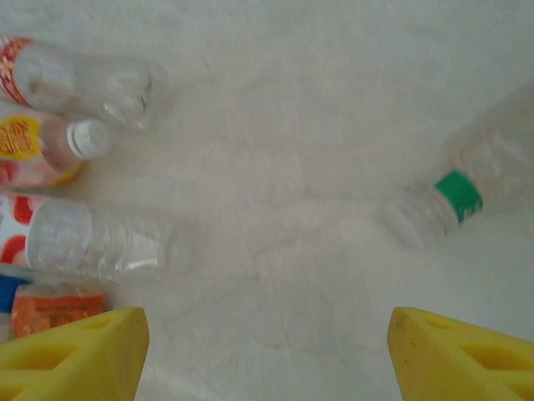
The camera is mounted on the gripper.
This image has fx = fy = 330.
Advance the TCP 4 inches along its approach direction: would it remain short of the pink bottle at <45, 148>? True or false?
True
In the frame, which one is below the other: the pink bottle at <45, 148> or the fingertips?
The fingertips
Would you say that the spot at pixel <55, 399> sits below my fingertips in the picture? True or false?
True
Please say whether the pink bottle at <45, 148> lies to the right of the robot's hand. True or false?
False
